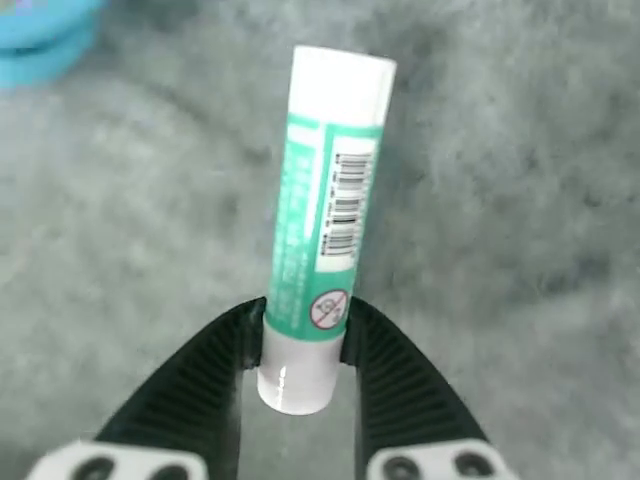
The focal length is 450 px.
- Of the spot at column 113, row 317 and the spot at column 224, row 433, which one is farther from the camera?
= spot at column 113, row 317
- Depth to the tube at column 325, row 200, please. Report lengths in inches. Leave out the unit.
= 3.8
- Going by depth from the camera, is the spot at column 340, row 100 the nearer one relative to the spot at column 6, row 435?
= Yes.
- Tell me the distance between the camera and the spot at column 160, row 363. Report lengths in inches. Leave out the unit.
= 6.2
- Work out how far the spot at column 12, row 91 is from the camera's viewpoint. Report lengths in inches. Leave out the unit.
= 4.5
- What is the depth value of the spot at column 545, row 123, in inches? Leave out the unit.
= 4.7
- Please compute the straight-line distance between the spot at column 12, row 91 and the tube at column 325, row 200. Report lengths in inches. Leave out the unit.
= 3.5
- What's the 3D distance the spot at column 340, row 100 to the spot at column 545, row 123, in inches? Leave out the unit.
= 2.5
